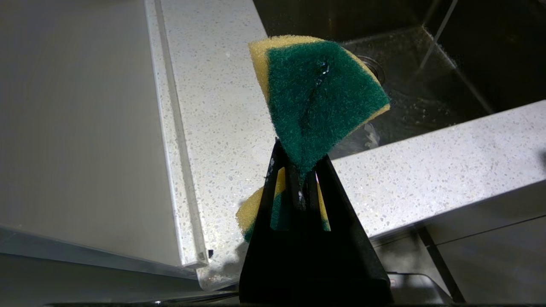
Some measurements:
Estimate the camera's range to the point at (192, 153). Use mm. 344 millimetres
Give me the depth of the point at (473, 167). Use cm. 32.7 centimetres
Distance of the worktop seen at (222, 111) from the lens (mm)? 372 millimetres
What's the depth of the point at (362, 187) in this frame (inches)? 12.4 inches
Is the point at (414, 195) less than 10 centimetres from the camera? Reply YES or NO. NO
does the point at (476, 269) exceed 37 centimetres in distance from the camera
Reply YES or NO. YES
